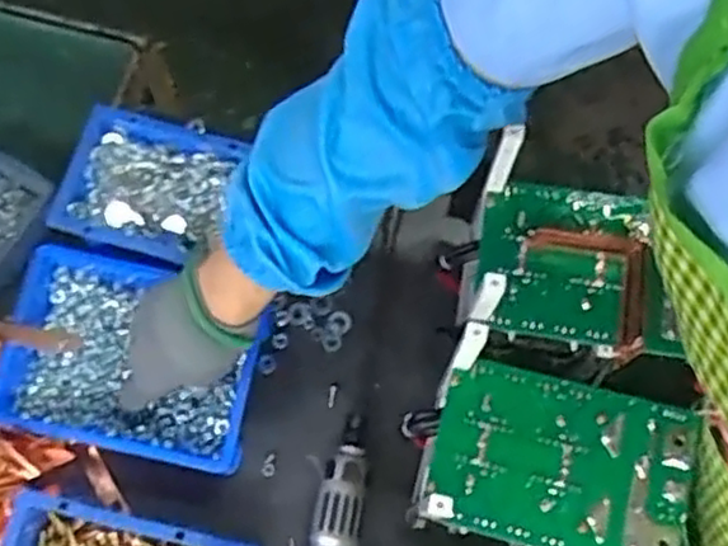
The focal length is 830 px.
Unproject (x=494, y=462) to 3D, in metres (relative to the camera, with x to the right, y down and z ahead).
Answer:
(0.085, 0.124, 0.545)

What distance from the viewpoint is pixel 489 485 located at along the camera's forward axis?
541 millimetres

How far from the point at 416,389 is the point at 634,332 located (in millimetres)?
194

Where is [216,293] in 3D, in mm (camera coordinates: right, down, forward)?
(-100, 14, 563)

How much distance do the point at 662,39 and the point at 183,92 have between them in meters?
1.313

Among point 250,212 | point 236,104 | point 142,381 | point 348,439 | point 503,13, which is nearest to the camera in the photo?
point 503,13

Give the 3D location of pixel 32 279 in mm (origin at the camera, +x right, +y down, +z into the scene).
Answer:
(-272, 6, 678)

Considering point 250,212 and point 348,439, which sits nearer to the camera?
point 250,212

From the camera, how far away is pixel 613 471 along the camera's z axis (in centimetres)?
54.5

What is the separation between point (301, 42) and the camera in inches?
65.64

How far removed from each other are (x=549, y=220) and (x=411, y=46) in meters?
0.205

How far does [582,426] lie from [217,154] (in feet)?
1.167

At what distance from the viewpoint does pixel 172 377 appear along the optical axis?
59.3 centimetres

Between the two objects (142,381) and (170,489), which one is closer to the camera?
(142,381)

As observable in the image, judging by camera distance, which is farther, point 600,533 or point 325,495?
point 325,495

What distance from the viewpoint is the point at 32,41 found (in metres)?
0.759

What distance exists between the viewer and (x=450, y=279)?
653mm

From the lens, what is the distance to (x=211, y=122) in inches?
62.35

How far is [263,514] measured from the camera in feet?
2.155

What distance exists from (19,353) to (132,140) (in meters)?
0.196

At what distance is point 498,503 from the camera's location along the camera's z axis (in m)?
0.538

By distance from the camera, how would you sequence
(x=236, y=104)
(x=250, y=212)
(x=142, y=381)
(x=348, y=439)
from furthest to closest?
(x=236, y=104) → (x=348, y=439) → (x=142, y=381) → (x=250, y=212)

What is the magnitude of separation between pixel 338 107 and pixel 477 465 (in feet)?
0.812
